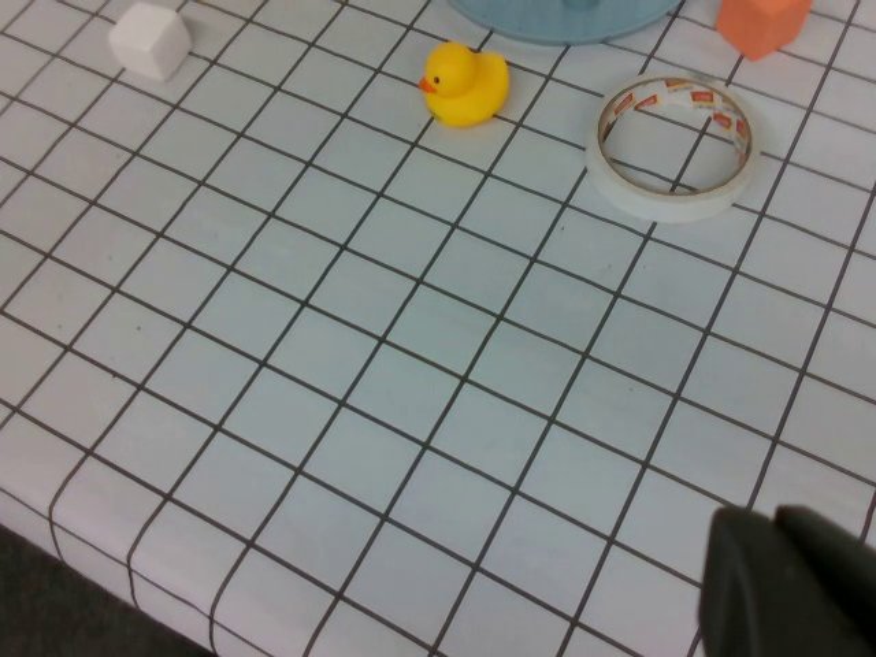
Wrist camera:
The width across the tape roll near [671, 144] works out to four inches.
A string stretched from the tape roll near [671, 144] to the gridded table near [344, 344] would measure nine inches.
